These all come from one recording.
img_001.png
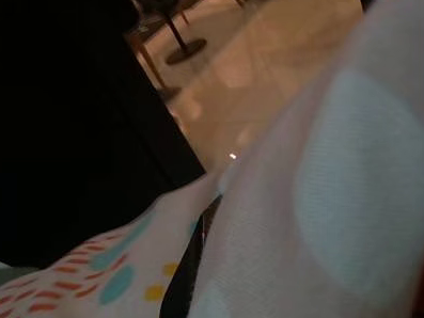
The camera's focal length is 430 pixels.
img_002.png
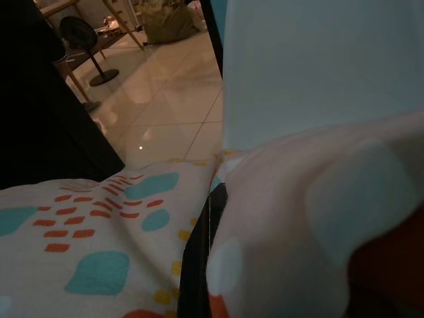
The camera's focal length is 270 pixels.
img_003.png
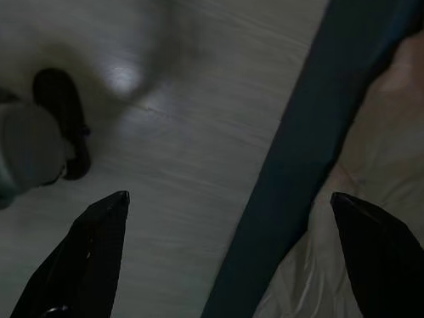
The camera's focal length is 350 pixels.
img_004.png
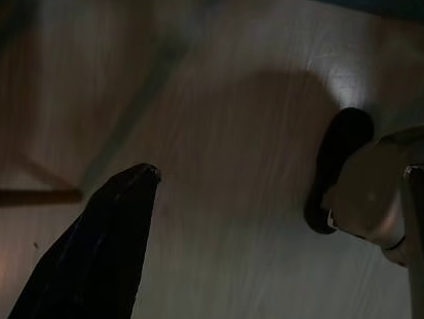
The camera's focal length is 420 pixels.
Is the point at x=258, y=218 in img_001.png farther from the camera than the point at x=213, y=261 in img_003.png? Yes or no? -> No
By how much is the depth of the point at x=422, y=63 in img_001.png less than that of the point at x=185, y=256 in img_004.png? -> 592 millimetres
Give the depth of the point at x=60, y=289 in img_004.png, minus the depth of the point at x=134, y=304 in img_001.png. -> -37 millimetres
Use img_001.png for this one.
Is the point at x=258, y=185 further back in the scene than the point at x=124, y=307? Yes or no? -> No
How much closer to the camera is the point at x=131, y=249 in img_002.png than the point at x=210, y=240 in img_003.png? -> 588 millimetres
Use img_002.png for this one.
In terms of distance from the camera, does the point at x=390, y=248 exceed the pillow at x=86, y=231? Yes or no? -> No
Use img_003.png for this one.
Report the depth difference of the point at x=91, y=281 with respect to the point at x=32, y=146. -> -211 millimetres
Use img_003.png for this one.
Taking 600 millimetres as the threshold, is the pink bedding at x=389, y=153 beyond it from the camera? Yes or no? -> No
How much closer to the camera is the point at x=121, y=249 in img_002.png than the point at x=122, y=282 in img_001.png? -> 30 millimetres
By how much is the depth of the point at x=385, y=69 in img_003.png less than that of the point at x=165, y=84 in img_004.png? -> 163 millimetres
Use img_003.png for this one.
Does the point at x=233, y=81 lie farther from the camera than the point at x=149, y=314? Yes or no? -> No
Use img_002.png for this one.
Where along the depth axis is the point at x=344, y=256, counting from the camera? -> 63 millimetres
